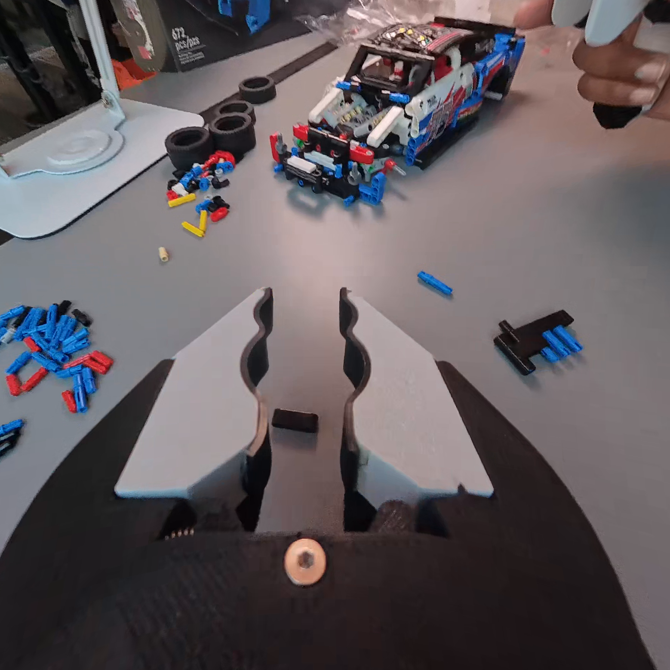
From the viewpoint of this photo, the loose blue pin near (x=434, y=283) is 0.227 m away.
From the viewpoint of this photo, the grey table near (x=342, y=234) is 0.262 m away.
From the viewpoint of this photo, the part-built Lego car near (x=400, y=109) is 0.277 m away.
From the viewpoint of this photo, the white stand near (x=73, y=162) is 0.310 m away.
